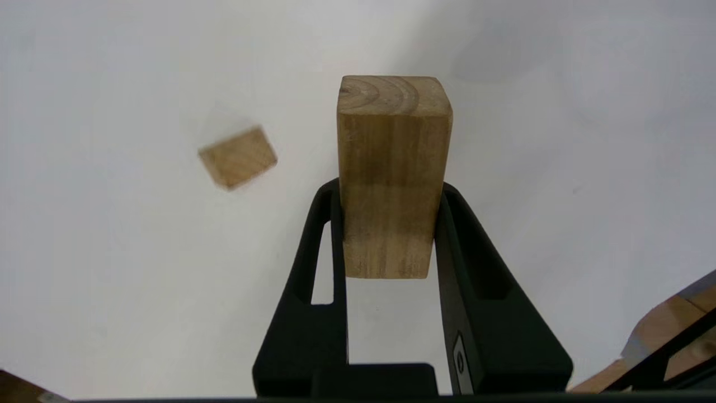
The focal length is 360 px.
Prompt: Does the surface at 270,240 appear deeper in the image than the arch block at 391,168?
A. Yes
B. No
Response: A

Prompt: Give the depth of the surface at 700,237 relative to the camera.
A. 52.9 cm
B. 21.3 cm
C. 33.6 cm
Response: B

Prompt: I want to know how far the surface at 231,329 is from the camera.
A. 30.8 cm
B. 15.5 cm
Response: A

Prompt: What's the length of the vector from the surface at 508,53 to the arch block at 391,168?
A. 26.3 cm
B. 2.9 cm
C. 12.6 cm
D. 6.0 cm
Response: C

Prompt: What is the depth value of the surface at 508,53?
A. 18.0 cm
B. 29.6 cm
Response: A

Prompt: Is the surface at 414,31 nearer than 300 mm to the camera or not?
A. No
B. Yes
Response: B

